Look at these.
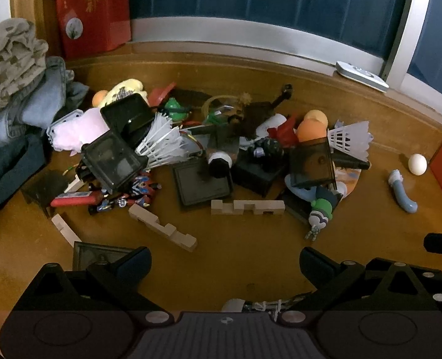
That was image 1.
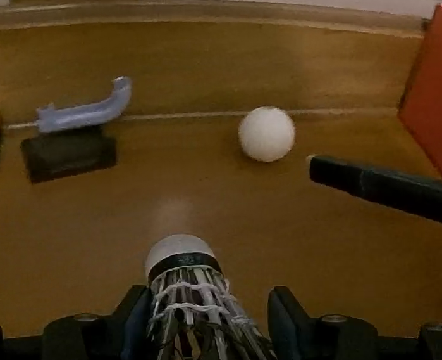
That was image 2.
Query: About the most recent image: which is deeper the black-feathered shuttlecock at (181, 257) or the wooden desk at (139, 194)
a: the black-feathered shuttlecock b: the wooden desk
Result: b
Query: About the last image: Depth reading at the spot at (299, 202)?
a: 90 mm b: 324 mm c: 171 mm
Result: b
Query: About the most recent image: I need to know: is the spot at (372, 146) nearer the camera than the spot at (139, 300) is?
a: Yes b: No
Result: b
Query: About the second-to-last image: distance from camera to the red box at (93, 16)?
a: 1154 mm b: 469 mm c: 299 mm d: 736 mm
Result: c
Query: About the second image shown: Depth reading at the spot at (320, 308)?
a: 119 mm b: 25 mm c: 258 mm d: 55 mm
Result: c
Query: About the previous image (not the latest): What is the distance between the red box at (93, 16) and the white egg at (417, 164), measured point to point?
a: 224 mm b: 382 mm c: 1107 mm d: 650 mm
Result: d
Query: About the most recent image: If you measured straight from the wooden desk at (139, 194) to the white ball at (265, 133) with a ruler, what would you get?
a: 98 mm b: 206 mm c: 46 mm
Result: a
